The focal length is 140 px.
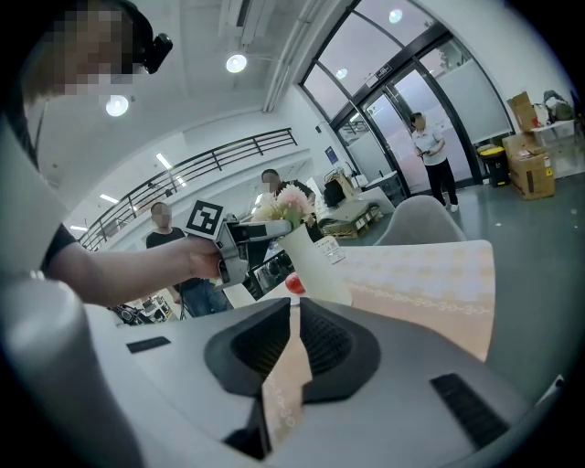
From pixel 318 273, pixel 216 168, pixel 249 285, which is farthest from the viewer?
pixel 216 168

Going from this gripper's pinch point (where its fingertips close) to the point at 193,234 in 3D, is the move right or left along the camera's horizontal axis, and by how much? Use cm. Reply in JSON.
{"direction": "left", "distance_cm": 16.1}

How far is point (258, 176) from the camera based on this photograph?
363.3 centimetres

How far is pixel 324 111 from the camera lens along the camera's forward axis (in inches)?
125.99

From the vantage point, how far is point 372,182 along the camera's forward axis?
9.794 ft

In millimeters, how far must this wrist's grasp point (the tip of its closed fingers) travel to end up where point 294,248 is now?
180

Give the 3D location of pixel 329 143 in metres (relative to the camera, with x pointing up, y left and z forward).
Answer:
(2.342, -0.981, 3.357)

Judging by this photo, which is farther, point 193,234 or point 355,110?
point 355,110

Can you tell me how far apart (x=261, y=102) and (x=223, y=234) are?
5.931m

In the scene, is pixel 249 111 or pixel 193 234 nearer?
pixel 193 234

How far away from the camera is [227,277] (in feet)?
0.746

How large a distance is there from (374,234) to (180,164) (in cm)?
498.6

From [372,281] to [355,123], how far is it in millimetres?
3892

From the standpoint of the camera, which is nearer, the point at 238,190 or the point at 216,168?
the point at 216,168

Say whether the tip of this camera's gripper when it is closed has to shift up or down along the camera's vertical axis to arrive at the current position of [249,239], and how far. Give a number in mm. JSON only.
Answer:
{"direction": "up", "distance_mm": 31}

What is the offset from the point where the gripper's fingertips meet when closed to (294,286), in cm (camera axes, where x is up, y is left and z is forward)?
(-15.0, -1.1, 35.3)

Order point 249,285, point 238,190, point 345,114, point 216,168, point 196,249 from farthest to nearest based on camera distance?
1. point 238,190
2. point 216,168
3. point 345,114
4. point 249,285
5. point 196,249

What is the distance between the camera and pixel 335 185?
385.7 centimetres

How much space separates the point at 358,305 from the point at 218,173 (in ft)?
12.510

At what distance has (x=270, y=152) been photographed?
3.919 meters

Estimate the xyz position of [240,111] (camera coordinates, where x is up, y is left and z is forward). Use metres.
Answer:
(3.901, 1.766, 3.620)

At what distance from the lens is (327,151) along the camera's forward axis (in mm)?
3552

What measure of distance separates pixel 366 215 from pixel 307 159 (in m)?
2.760

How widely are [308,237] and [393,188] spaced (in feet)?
11.279

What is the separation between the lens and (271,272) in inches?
101.40

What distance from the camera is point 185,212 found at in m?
2.834

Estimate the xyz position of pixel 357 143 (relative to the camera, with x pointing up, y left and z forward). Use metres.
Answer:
(2.193, -1.645, 3.014)
